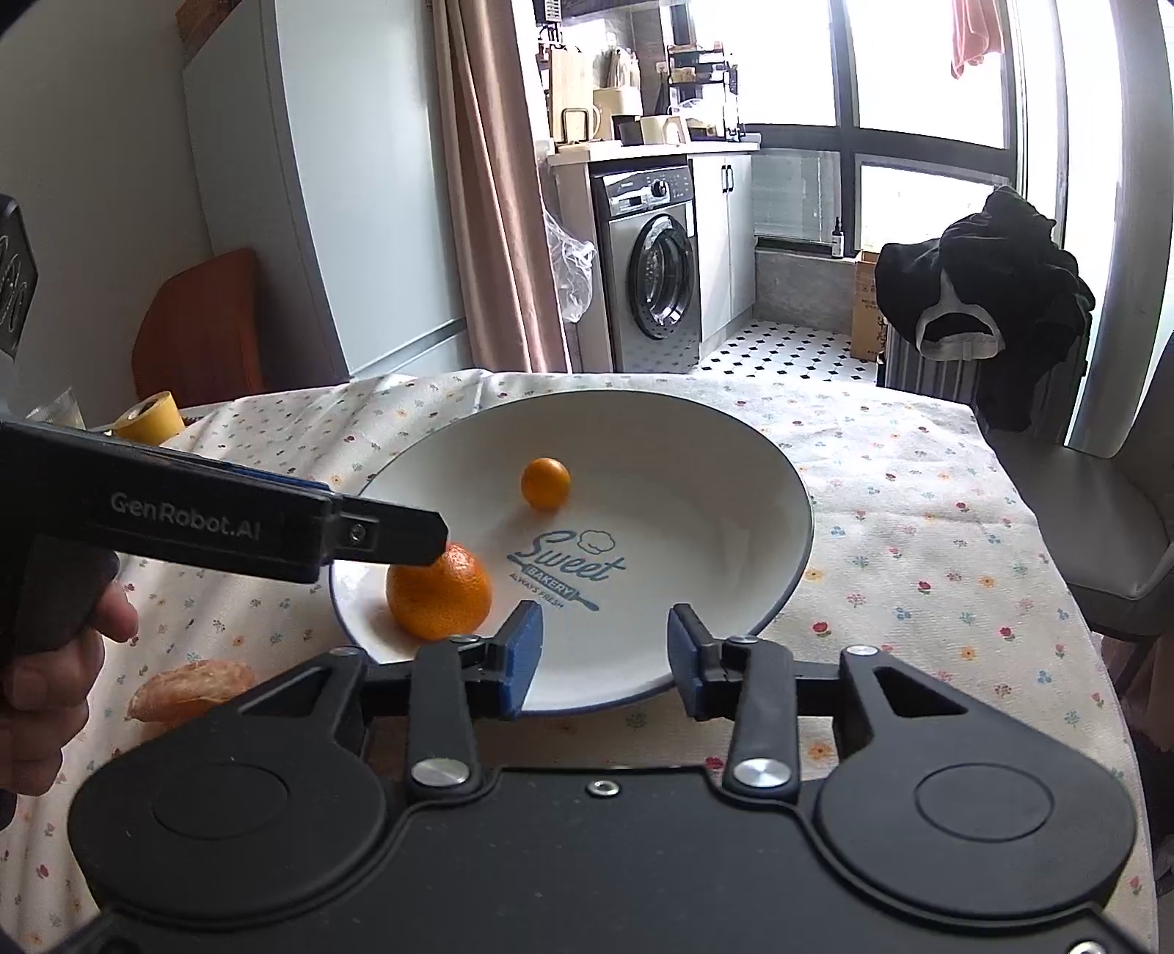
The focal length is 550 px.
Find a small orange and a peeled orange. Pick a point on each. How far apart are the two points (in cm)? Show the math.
Small orange: pixel (545, 481), depth ≈ 27.0 cm
Peeled orange: pixel (193, 687), depth ≈ 16.6 cm
Difference in the image plane ≈ 16.3 cm
Depth difference = 27.0 - 16.6 = 10.4 cm
Distance = sqrt(difference in the image plane^2 + depth difference^2) = sqrt(16.3^2 + 10.4^2) = 19.3 cm
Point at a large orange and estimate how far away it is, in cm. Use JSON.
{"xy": [439, 591], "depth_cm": 19.5}
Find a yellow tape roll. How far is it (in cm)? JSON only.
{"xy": [151, 415], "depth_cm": 40.7}
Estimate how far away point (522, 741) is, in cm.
17.6
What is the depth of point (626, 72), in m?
1.963
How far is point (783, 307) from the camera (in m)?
2.503
